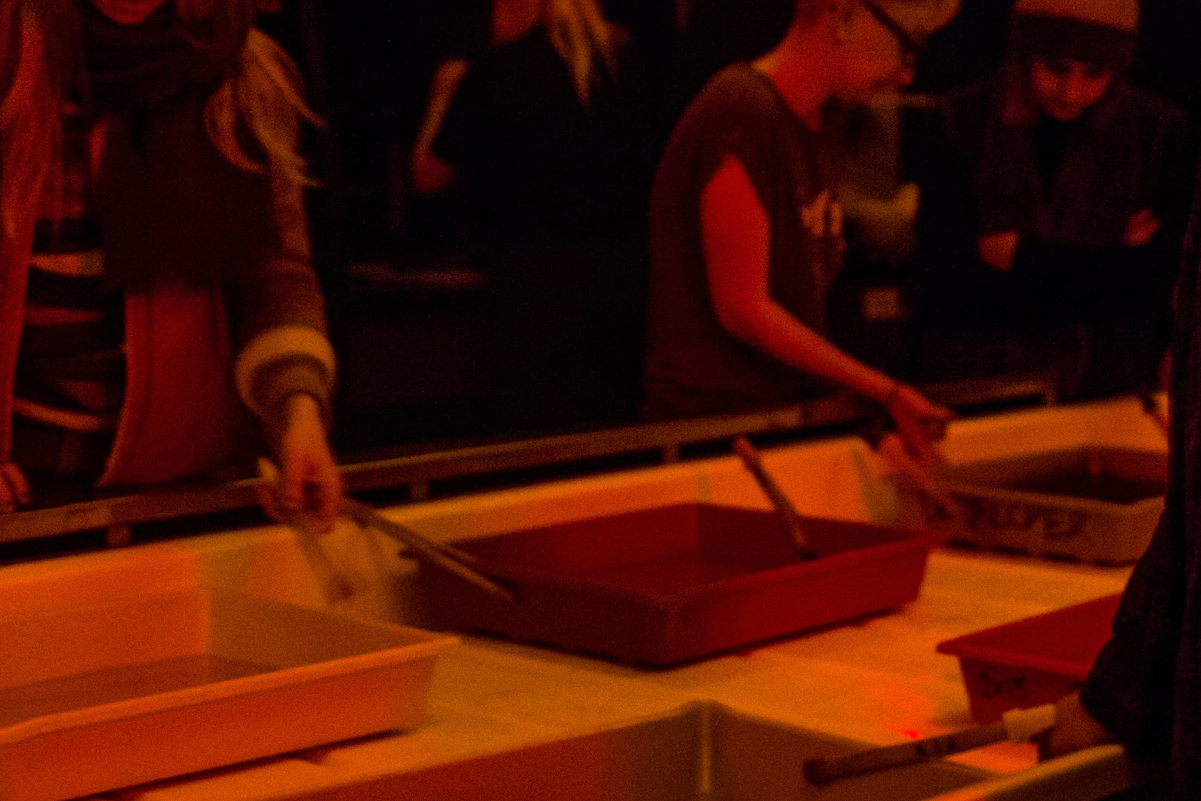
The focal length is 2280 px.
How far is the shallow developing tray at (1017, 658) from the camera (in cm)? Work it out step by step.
Opposite edges: (937, 650), (1118, 598)
Physical size ≈ 15.0 cm
Size in the image = √((1118 - 937)² + (650 - 598)²) = 188 px
Depth = focal length · physical size / size in the image = 2280 · 15.0 / 188 = 181.9 cm
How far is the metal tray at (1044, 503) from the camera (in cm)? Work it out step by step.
Opposite edges: (950, 487), (1166, 487)
Physical size ≈ 24.3 cm
Size in the image = 1166 - 950 = 216 px
Depth = focal length · physical size / size in the image = 2280 · 24.3 / 216 = 256.5 cm
